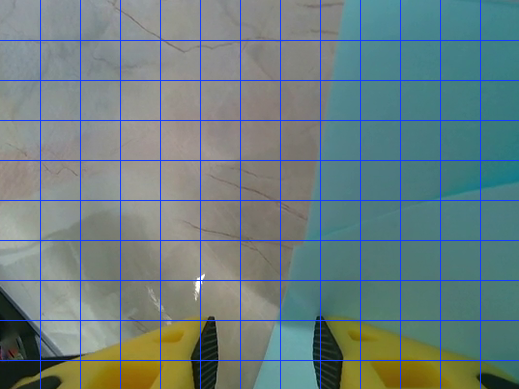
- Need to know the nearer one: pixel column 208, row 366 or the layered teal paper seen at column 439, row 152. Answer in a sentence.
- Pixel column 208, row 366 and the layered teal paper seen at column 439, row 152 differ in depth, and the closer of them is the layered teal paper seen at column 439, row 152.
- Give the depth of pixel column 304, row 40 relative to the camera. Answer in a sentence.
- Looking through the camera, pixel column 304, row 40 is about 2.8 in away.
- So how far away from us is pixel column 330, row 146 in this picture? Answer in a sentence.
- The range from the camera to pixel column 330, row 146 is 3.0 in.
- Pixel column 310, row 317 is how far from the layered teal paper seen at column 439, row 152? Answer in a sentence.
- Between the layered teal paper seen at column 439, row 152 and pixel column 310, row 317, the distance is 2.0 in.
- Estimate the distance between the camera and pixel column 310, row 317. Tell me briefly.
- The scene depth at pixel column 310, row 317 is 3.6 in.
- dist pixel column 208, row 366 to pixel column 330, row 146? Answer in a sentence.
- The real-world distance between pixel column 208, row 366 and pixel column 330, row 146 is approximately 2.1 in.
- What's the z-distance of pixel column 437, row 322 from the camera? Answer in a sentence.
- By my estimate, pixel column 437, row 322 is 2.7 in from the camera.
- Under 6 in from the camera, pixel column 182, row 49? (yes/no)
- Yes
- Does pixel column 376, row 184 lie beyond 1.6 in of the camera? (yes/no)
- Yes
